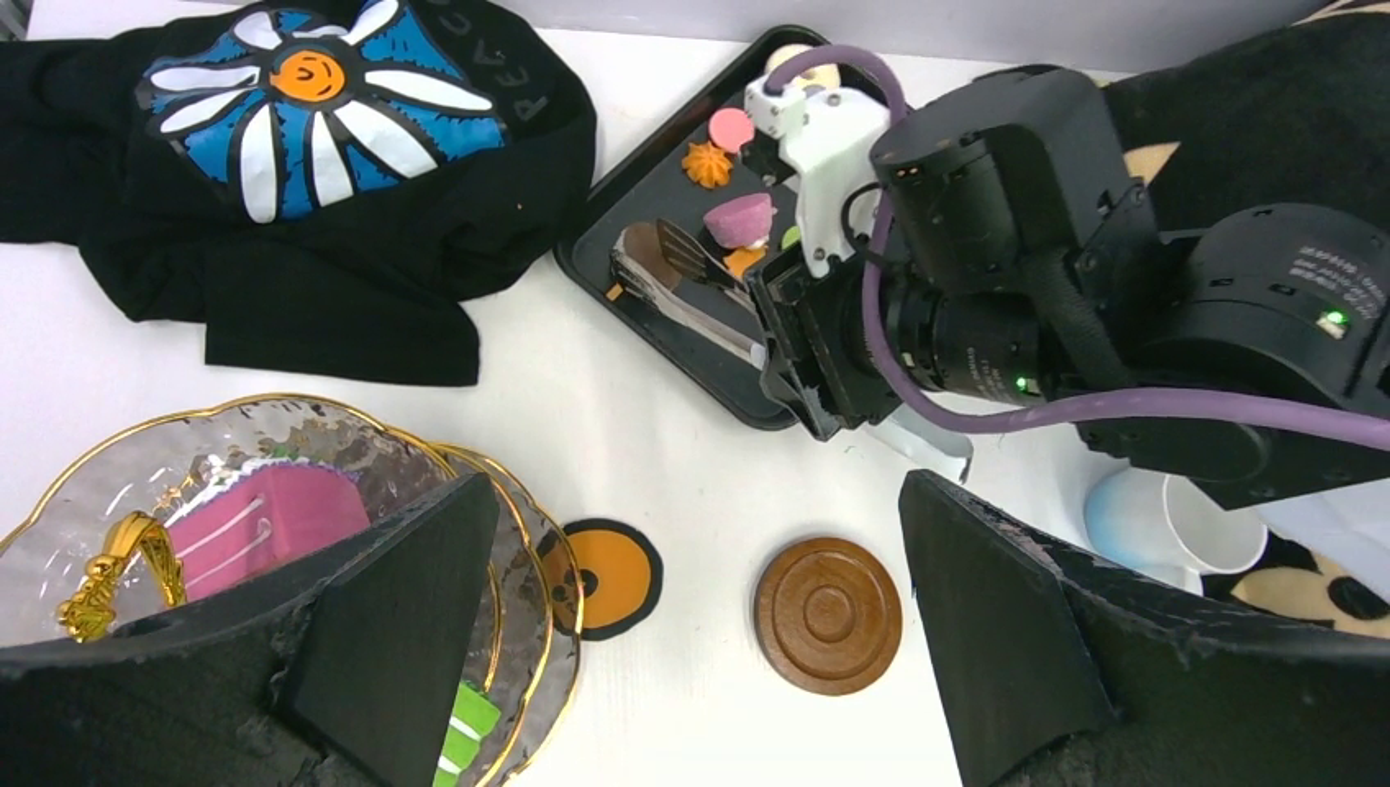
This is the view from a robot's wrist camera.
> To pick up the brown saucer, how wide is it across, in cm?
11.0 centimeters
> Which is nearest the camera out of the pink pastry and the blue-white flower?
the pink pastry
